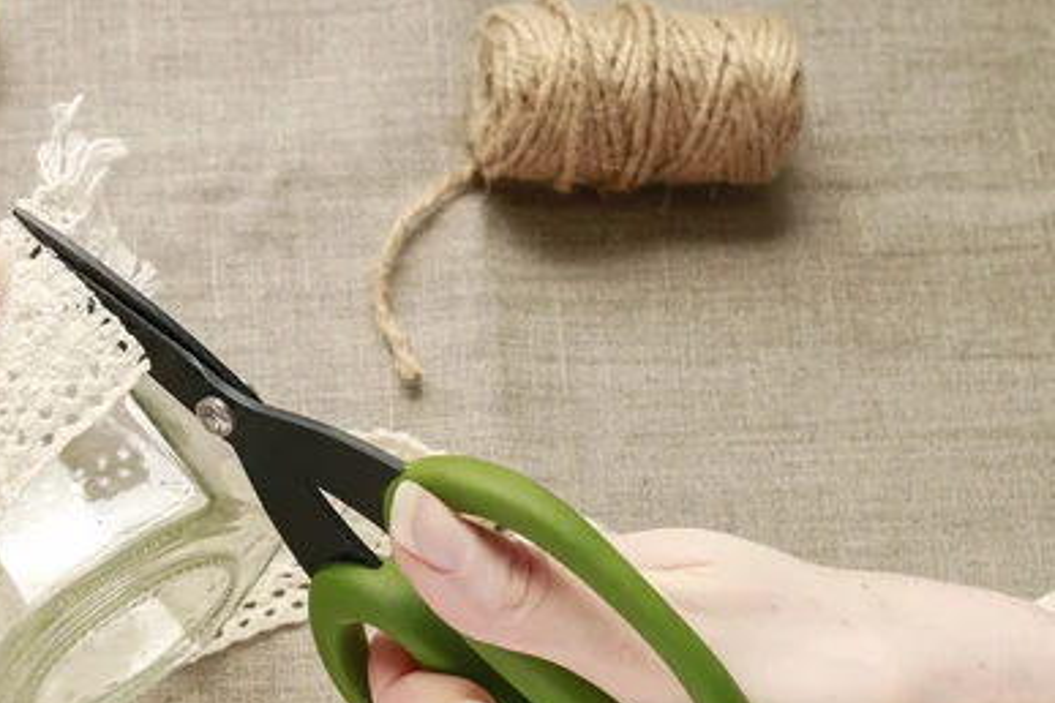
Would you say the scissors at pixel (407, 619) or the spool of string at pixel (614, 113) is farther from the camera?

the spool of string

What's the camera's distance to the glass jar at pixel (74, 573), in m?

roughly 0.561 m

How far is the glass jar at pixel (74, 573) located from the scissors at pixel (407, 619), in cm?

roughly 6.9 cm

